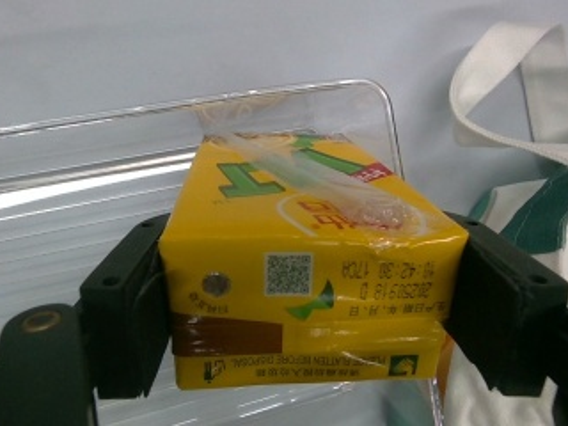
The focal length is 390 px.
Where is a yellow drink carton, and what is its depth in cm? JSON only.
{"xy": [304, 286], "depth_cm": 7.7}
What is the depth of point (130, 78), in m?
0.19
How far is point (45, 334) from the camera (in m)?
0.06
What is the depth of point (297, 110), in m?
0.21
